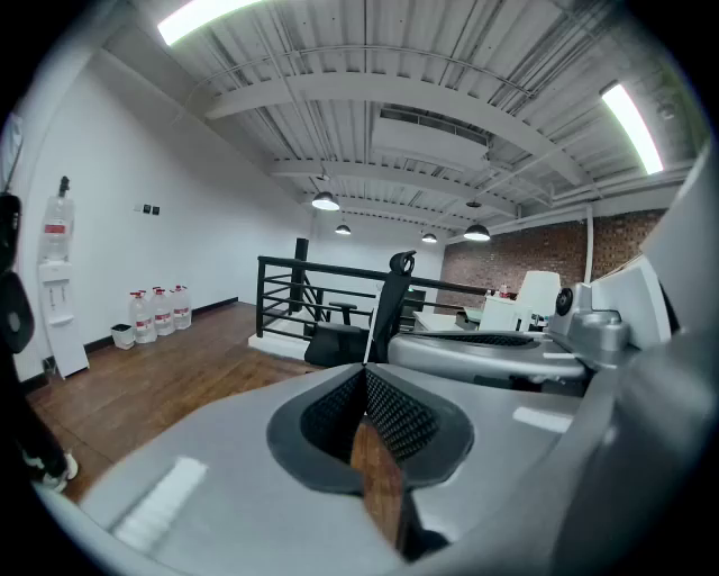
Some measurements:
Operator: Tell me how far into the scene the surface at (472, 245) sits, measured from the camera.
Robot: 16.5 ft
Operator: Which has more distance from the camera: the surface at (363, 170) or the surface at (448, 285)?
Robot: the surface at (363, 170)
Operator: In three-dimensional space, how far apart are the surface at (472, 245) and the surface at (448, 285)?
Robot: 15.3 ft
Operator: Give the depth of the surface at (508, 192) relative to the camera.
Robot: 8.7 ft
